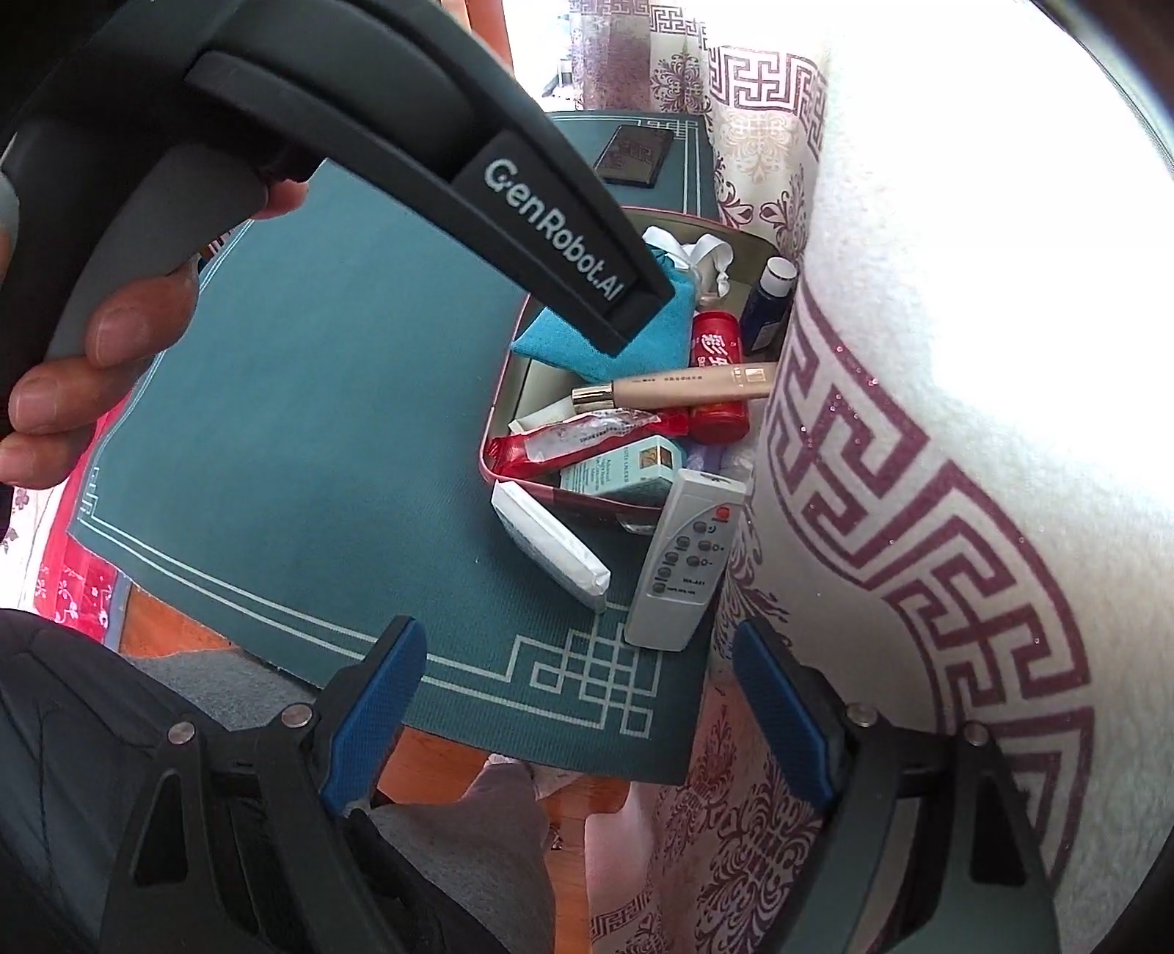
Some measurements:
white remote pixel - (687, 562)
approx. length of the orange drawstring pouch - No orange drawstring pouch in view.
